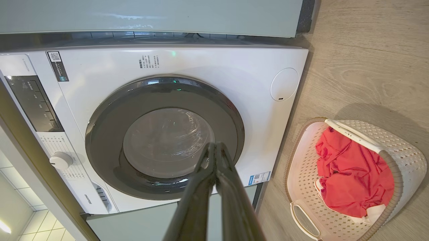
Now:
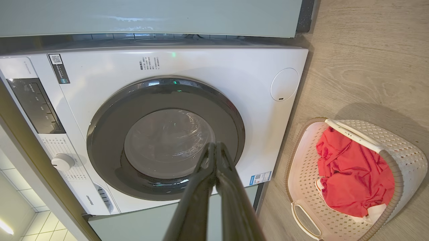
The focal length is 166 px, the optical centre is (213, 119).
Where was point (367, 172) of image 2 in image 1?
[366, 173]
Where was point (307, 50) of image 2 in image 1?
[307, 50]
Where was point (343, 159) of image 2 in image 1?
[343, 159]
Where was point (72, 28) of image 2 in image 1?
[71, 25]
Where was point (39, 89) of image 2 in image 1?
[37, 87]
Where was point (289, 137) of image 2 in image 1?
[288, 137]
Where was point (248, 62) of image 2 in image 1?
[248, 62]
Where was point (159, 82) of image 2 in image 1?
[158, 81]
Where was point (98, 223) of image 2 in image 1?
[96, 222]
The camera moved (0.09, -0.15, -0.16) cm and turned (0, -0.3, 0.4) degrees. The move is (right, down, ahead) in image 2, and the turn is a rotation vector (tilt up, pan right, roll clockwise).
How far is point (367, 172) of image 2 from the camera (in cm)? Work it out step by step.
In image 1: (366, 173)
Lens distortion: too large to triangulate
Estimated depth ≈ 35.0 cm
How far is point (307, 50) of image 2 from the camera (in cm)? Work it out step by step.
In image 1: (307, 50)
Lens distortion: small
With the camera's turn undone = (307, 50) rotated by (0, 0.3, -0.4) degrees = (308, 49)
Parallax in x = 308 - 307 = 1 px, too small to triangulate
Estimated depth ≈ 52.0 cm
